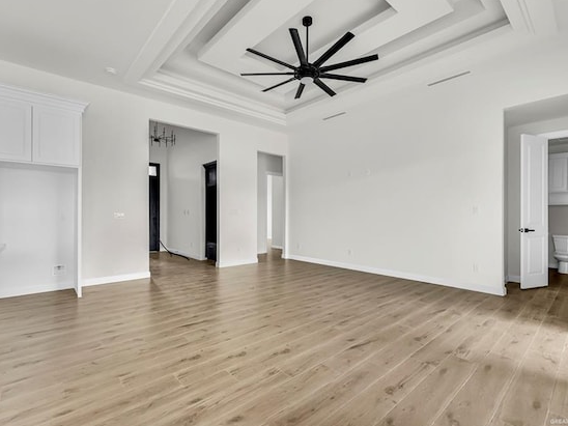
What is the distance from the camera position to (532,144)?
185 inches

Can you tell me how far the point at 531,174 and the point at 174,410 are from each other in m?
5.67

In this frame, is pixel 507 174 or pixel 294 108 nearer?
pixel 507 174

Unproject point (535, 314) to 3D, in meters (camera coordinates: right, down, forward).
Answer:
(2.96, 1.20, 3.53)

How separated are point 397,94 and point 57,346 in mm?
5872

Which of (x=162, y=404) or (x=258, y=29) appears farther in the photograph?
(x=258, y=29)

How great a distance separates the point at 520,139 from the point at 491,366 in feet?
13.3

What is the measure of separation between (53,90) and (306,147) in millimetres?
4957

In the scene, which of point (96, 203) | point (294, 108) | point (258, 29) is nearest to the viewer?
point (258, 29)

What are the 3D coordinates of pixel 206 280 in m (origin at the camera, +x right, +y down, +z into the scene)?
(-1.37, 1.19, 5.14)

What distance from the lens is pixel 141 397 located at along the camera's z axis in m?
1.87

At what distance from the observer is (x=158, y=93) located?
5061 mm

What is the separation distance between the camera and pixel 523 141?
464 centimetres

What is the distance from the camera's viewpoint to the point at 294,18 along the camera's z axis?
143 inches

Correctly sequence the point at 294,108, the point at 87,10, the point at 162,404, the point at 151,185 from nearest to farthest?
the point at 162,404 < the point at 87,10 < the point at 294,108 < the point at 151,185

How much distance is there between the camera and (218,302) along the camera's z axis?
3.89m

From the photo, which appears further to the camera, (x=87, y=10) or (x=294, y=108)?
(x=294, y=108)

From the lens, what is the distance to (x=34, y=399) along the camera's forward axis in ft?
5.99

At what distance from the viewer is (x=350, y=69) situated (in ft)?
16.1

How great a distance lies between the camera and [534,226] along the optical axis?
15.5 ft

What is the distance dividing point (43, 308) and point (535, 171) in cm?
724

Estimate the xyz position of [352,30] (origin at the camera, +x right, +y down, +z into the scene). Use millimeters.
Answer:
(889, -2364, 3840)

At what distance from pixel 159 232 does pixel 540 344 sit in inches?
349
